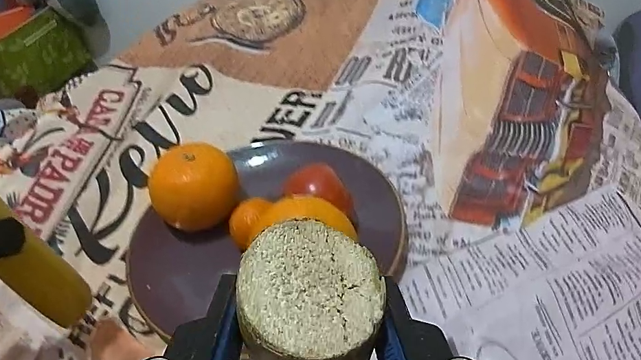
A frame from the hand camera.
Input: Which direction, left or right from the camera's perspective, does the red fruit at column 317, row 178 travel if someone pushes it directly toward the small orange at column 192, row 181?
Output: Left.
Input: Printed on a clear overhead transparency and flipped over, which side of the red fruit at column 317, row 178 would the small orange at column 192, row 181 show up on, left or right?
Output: Right.
